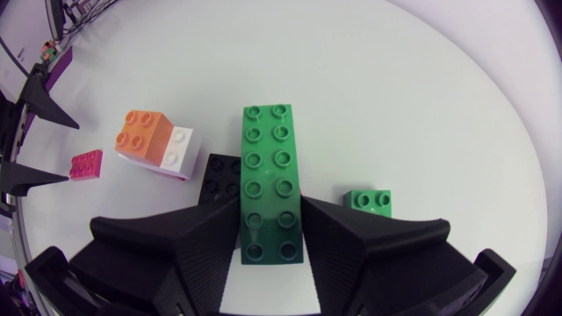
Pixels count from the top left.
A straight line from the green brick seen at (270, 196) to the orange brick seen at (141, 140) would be 0.081 m long.
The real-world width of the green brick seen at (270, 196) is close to 0.030 m.
